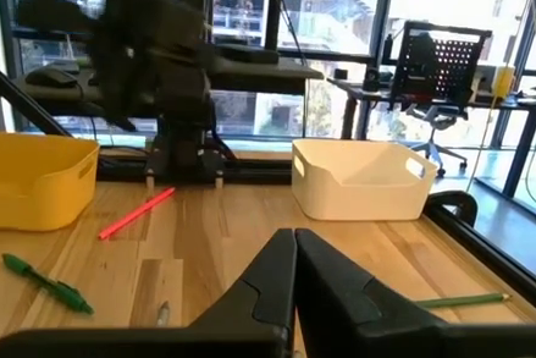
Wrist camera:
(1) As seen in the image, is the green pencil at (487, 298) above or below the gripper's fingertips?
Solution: Below.
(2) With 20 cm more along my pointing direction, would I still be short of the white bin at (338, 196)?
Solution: Yes.
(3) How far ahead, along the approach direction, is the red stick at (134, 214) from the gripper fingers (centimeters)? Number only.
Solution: 36.8
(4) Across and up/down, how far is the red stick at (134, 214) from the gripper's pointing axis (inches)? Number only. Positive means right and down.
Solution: (-6.9, 6.7)
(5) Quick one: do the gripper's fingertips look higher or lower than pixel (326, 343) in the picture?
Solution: Higher.
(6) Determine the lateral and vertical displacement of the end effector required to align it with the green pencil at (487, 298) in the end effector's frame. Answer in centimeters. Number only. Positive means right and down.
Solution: (22.7, 20.8)
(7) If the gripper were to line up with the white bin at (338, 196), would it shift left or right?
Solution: right
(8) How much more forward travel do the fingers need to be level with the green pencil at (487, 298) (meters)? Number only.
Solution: 0.244
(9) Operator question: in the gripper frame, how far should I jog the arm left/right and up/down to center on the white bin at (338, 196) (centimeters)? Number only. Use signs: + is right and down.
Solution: (9.5, 15.8)
